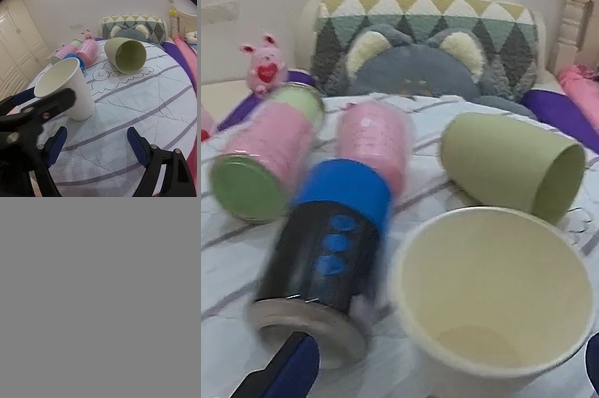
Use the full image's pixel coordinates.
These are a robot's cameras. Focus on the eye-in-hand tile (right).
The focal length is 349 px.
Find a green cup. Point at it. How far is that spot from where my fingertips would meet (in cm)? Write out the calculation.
Where the fingertips would meet: pixel (448, 327), depth ≈ 13.1 cm
Green cup: pixel (514, 167), depth ≈ 22.6 cm
Ahead = object depth - fingertip depth = 22.6 - 13.1 = 9.5 cm
Right of the fingertips ≈ 4.4 cm
Down from the fingertips ≈ -8.1 cm
Distance = √(ahead² + right² + down²) = √(9.5² + 4.4² + (-8.1)²) = 13.2 cm
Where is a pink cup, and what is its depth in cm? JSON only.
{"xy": [373, 143], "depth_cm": 23.9}
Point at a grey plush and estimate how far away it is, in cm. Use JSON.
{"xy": [413, 70], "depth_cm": 80.1}
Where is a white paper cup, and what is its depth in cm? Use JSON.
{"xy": [491, 307], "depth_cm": 16.3}
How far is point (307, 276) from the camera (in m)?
0.143
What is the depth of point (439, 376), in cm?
11.9
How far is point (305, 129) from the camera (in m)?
0.269
